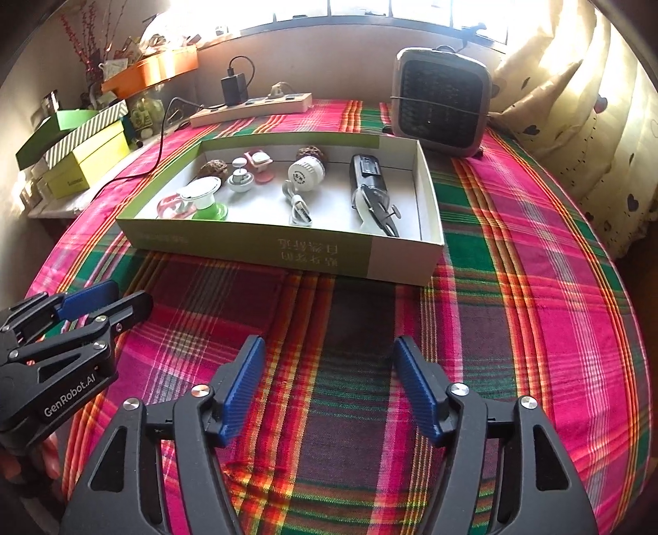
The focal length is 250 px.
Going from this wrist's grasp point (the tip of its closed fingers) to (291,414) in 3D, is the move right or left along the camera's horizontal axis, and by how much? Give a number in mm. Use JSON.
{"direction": "left", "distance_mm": 18}

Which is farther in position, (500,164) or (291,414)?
(500,164)

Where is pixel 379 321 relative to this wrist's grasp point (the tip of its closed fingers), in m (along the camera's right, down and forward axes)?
(0.027, -0.012, 0.004)

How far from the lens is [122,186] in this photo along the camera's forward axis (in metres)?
0.27

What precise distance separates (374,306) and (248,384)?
81mm

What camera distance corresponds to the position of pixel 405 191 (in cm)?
20.5

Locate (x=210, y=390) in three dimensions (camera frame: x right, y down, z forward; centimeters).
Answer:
(-3.8, 3.7, 7.1)

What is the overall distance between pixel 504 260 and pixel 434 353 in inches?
3.95

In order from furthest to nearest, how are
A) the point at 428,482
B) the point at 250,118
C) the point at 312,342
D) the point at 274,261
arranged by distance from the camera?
the point at 250,118 → the point at 274,261 → the point at 312,342 → the point at 428,482

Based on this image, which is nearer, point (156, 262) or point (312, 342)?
point (312, 342)

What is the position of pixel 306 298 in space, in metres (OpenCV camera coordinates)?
(-0.012, 0.013, 0.144)

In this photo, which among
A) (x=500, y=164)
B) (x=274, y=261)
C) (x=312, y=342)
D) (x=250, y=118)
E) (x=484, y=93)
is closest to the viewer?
(x=312, y=342)

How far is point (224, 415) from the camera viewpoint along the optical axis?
0.209 ft

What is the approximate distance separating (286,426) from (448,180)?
252 millimetres

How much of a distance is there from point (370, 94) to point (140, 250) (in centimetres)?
56.3

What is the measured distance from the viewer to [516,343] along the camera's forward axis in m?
0.12

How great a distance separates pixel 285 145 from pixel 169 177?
123 millimetres

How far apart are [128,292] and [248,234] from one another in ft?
0.38

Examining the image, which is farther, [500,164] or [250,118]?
[250,118]

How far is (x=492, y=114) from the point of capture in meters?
0.36

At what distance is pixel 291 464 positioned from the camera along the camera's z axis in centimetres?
8.9

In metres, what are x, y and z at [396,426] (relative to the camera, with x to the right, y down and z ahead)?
(0.032, 0.069, 0.098)

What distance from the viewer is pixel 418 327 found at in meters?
0.13

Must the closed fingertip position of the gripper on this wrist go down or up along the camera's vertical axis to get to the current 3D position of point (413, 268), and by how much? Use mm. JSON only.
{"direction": "up", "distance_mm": 41}

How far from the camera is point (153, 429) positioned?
5.5 centimetres

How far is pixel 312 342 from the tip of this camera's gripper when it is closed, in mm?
9

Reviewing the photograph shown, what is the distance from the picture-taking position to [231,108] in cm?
38.8
